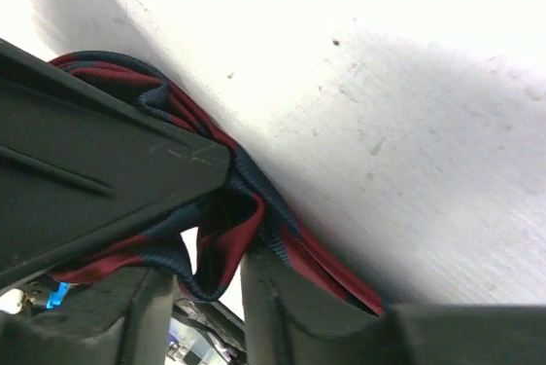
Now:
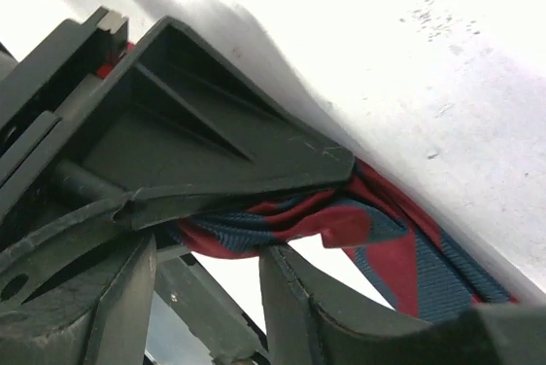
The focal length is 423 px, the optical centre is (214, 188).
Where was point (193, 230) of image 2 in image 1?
moved
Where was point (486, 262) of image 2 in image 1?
[320, 195]
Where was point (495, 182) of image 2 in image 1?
[296, 101]
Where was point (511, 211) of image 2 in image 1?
[322, 135]
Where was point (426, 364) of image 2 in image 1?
on the gripper
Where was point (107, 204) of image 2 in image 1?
moved
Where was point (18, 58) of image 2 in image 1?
out of view
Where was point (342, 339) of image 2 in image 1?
on the gripper
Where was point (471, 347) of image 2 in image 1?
on the gripper
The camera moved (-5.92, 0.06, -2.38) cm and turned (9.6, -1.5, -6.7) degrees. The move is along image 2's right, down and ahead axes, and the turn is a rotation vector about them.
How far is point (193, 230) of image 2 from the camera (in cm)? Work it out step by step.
Same point in image 1: it moved, so can't triangulate
Estimated depth ≈ 14.4 cm
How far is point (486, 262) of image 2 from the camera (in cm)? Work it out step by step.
Same point in image 1: (320, 195)
Lens distortion: small
Corrected for the turn = (320, 195) rotated by (-9.6, 1.5, 6.7) degrees = (328, 280)
Shift in x = 328 - 486 = -158 px
Pixels from centre = 328 - 214 = 114 px
Depth = (focal length × move right - pixels from centre × move ahead) / shift = (423 × (-5.92) - 114 × (-2.38)) / (-158) = (-2504.16 - (-271.32)) / (-158) = -2232.84 / (-158) = 14.1 cm
